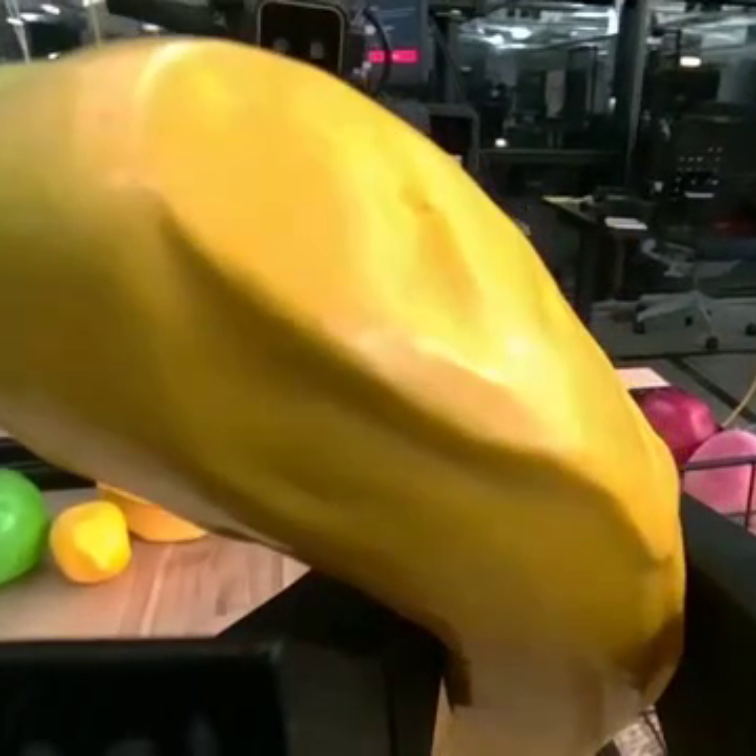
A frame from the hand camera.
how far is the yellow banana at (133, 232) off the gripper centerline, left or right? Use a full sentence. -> Taken left-right from the claw, the yellow banana at (133, 232) is located 37 mm to the left.
